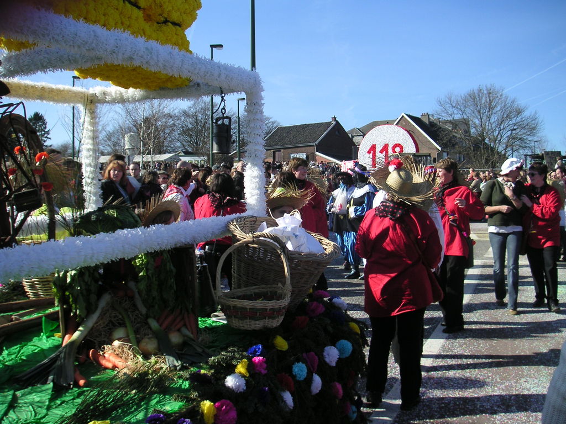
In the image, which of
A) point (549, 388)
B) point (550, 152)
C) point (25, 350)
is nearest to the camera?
point (549, 388)

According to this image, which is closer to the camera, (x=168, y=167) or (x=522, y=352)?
(x=522, y=352)

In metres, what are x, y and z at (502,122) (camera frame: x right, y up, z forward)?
(20.32, 8.28, 40.66)

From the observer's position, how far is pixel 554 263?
18.3 ft

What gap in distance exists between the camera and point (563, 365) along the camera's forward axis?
5.33 feet

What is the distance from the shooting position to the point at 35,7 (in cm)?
206

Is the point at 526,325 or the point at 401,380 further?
the point at 526,325

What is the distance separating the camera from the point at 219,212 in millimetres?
4691

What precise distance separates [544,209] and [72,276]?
18.2 ft

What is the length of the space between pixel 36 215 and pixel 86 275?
41.1 inches

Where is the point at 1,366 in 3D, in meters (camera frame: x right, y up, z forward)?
(-1.33, -0.73, 2.08)

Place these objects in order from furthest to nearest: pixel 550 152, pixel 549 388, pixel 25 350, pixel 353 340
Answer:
pixel 550 152 → pixel 353 340 → pixel 25 350 → pixel 549 388

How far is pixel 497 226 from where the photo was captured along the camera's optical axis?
566 centimetres

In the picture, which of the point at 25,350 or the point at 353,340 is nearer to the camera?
the point at 25,350

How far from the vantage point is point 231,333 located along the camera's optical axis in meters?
2.58

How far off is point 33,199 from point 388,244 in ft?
7.71

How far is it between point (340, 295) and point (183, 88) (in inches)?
166

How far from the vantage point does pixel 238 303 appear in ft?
7.39

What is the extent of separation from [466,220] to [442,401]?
2.15 m

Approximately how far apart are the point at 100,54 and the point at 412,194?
2310 mm

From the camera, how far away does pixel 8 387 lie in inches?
76.3

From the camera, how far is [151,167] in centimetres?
1244

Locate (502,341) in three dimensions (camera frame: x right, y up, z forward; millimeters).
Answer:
(2365, -1398, 4730)
